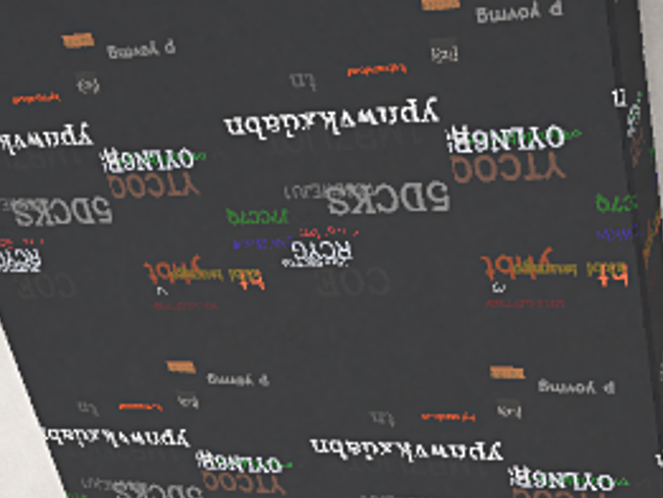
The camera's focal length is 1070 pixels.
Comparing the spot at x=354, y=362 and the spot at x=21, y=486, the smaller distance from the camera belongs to the spot at x=354, y=362.
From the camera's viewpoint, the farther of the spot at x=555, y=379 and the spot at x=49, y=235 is the spot at x=49, y=235.
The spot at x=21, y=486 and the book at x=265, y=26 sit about 16.1 cm from each other.
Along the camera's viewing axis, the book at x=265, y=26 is 16.6 cm out.
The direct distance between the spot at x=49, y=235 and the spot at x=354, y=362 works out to 6.2 cm.
